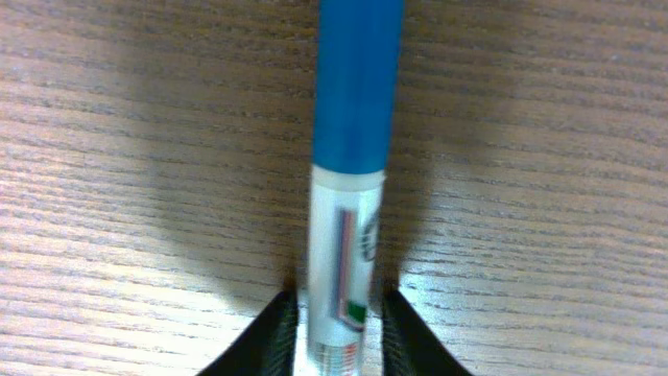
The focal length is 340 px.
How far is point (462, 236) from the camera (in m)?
0.089
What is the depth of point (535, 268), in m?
0.093
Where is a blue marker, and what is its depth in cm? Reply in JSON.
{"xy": [360, 22], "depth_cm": 5.3}
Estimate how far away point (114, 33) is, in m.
0.071
